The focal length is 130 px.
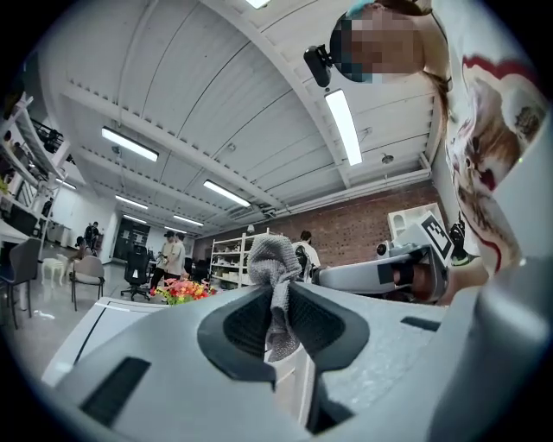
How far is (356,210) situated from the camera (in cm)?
278.0

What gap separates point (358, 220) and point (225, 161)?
3148 millimetres

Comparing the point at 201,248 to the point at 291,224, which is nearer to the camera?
the point at 291,224

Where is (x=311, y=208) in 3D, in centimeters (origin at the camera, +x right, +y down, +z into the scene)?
(88.6, -29.0, 339.1)

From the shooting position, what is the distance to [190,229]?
5.317 m

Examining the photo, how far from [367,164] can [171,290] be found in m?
3.227

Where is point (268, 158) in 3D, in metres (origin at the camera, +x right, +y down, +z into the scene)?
(-0.188, -1.174, 2.368)

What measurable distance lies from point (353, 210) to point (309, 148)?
1.747 m

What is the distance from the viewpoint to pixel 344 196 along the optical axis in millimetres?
2805

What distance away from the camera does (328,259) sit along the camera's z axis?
2.863 meters

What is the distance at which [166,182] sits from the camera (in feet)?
9.643

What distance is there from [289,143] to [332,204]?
1.881m

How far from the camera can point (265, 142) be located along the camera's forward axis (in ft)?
6.647

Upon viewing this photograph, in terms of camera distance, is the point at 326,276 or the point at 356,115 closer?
the point at 326,276

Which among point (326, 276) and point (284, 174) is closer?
point (326, 276)

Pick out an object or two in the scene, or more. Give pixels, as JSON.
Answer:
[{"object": "grey cloth", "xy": [275, 258]}]

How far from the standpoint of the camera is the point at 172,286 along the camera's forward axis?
30.9cm

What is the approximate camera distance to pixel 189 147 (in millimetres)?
1928
